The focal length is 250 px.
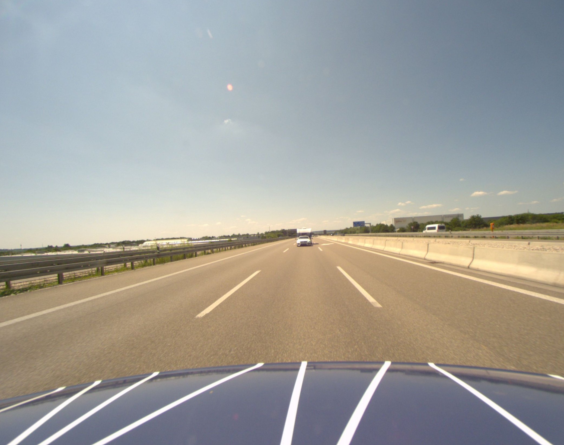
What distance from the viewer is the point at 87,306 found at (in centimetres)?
680

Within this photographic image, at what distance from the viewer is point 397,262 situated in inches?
479

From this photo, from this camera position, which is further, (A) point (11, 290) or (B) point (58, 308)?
(A) point (11, 290)

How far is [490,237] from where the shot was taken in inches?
1230

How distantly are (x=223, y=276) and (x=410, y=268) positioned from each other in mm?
8044

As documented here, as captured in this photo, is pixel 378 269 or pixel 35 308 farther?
pixel 378 269

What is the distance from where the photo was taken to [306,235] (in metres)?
37.4

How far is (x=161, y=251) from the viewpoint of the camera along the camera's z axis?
17.2 meters

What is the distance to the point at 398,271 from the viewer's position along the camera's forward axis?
9.44 m

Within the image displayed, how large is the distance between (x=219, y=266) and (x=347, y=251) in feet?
36.8

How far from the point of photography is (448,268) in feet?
31.8

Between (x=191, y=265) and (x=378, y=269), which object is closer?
(x=378, y=269)

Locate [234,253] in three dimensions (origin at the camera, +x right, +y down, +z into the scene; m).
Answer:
(-4.37, 3.05, 24.06)

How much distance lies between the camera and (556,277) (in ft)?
18.1

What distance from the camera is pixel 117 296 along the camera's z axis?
7.80 meters

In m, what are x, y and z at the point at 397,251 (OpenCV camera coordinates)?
(8.03, 1.97, 16.23)

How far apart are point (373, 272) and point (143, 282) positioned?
918 centimetres

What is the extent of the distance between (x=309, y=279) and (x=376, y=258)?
730 centimetres

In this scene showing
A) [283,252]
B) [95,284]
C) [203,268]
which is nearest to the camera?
[95,284]

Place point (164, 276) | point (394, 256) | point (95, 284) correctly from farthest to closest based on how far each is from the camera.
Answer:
point (394, 256), point (164, 276), point (95, 284)

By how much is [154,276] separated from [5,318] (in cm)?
574

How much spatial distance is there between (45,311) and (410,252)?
15655mm

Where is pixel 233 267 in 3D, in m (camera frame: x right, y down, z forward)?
(-2.55, 2.45, 13.55)
